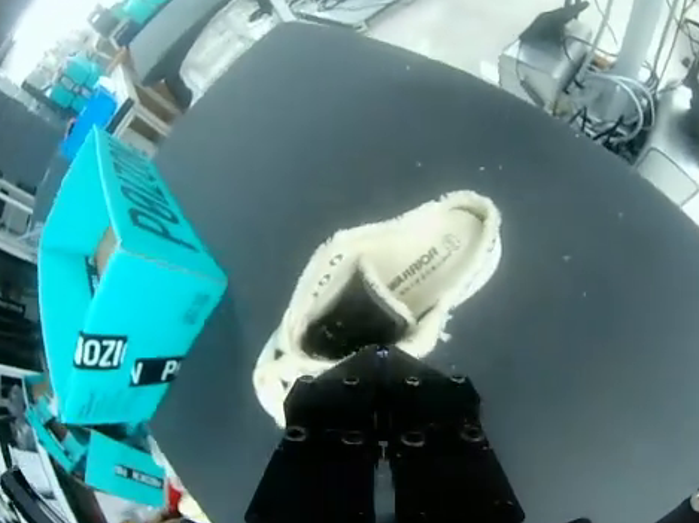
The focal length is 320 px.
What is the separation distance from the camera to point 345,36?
41.1 cm

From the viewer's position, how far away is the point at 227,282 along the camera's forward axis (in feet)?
1.182

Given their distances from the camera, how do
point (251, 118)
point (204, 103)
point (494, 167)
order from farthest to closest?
1. point (204, 103)
2. point (251, 118)
3. point (494, 167)

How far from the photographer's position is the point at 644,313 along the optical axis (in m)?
0.189

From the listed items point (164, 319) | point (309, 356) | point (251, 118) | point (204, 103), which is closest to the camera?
point (309, 356)

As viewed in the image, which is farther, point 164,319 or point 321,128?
point 321,128

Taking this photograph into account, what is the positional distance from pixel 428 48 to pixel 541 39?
2.288 feet

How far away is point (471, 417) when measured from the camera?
2.85 inches

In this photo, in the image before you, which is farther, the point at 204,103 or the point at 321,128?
the point at 204,103

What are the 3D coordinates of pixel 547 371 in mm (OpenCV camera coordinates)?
(165, 98, 218)

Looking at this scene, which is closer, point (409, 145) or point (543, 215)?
point (543, 215)

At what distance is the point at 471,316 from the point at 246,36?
247.0cm

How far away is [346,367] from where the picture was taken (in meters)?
0.097

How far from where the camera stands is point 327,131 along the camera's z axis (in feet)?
1.185

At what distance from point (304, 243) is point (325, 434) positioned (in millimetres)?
272

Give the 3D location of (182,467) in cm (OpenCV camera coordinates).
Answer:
(-24.5, 29.6, 33.3)

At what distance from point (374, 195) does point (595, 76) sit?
87.8cm

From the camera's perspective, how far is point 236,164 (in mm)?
409

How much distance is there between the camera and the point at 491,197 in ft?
0.887

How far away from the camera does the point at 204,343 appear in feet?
1.171

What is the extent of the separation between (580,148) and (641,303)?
16.9cm

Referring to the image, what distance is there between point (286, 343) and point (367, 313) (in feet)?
0.212

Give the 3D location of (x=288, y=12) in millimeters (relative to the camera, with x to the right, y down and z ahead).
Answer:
(-282, -1000, 973)
